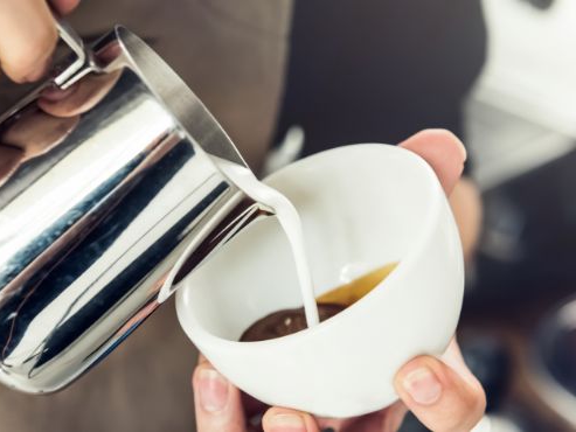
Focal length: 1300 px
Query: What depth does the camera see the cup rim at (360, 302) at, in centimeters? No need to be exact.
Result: 41 centimeters.
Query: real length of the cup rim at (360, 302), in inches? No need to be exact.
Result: 4 inches.
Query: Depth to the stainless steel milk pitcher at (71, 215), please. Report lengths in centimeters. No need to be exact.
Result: 40 centimeters.
